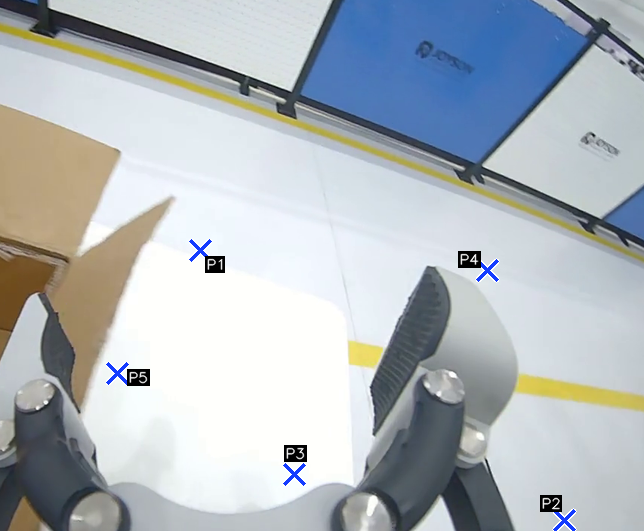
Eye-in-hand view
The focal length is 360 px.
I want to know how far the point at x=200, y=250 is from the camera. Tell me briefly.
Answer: Somewhere near 1.33 metres.
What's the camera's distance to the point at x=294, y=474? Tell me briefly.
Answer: 0.41 metres from the camera.
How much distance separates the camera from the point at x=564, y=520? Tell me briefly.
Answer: About 1.38 metres.
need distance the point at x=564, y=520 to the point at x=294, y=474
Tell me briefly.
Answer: Roughly 1.44 metres in a straight line.
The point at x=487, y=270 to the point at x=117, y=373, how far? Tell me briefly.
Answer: Just about 2.10 metres.
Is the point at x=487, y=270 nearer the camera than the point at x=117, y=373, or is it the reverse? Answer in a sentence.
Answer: The point at x=117, y=373 is closer to the camera.
